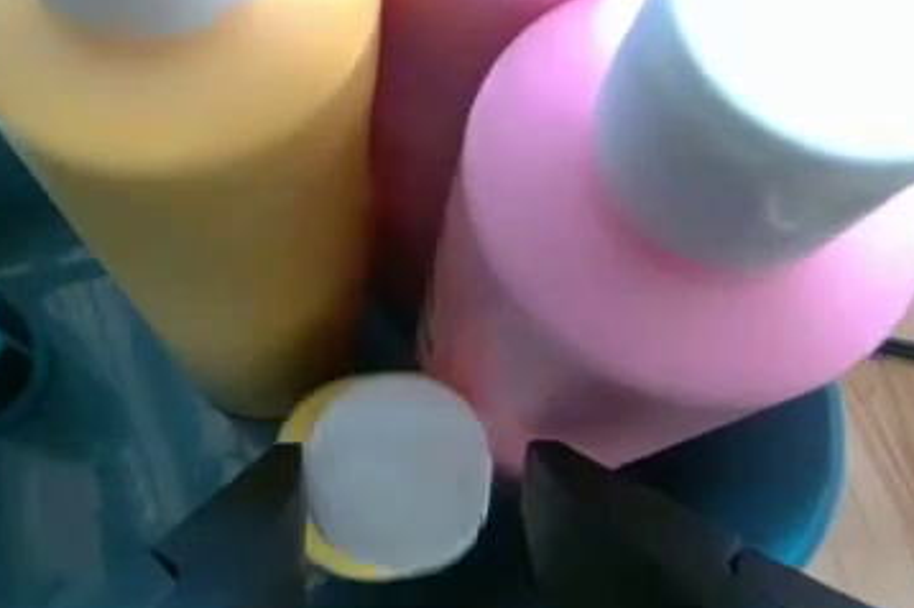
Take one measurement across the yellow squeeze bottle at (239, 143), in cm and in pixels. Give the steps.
True size ≈ 4.2 cm
Endpoints: (11, 143), (366, 143)
Size in the image = 366 − 11 = 355 px
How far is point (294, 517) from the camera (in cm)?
8.7
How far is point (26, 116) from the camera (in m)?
0.09
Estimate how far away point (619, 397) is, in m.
0.09
